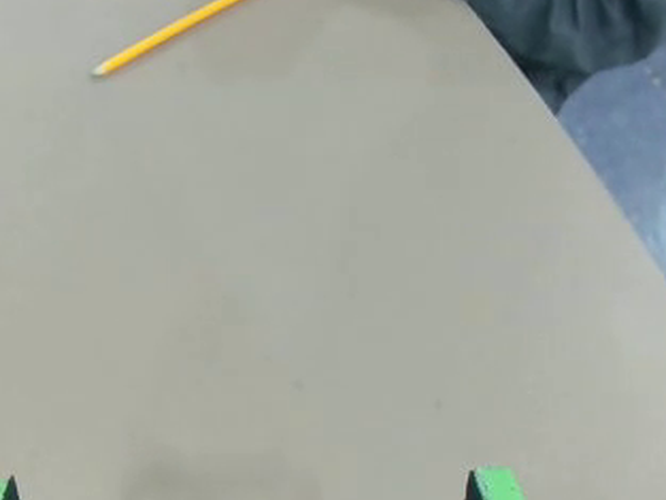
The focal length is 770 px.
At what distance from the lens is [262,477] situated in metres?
0.443

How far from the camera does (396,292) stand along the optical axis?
0.501 m

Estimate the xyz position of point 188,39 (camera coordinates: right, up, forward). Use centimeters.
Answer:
(-10.3, 15.4, 54.3)

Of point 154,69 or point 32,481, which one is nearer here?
point 32,481

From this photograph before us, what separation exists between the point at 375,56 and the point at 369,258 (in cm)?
16.1

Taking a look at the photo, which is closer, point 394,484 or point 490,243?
point 394,484

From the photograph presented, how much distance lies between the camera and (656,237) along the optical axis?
5.388ft

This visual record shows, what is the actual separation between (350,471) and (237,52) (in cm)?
30.3

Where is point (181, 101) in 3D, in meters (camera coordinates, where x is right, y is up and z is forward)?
(-0.104, 0.104, 0.523)

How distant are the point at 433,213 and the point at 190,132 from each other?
17.4 cm

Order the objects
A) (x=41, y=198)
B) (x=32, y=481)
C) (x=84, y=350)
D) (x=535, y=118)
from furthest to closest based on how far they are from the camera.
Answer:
(x=535, y=118)
(x=41, y=198)
(x=84, y=350)
(x=32, y=481)

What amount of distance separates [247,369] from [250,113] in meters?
0.179

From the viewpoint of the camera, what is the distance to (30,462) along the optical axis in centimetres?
42.0

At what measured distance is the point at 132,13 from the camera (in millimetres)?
543

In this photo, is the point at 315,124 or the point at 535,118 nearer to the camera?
the point at 315,124

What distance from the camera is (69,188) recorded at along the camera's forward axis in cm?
48.6

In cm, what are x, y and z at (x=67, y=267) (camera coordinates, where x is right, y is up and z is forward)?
(-16.7, -1.0, 46.7)

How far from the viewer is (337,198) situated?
20.37 inches

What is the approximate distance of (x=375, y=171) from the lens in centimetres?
53.0

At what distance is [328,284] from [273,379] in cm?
7.2

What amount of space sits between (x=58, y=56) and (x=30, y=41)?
0.027m

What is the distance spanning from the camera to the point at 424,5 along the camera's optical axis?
59.3 centimetres

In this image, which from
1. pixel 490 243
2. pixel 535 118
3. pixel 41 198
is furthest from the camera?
pixel 535 118
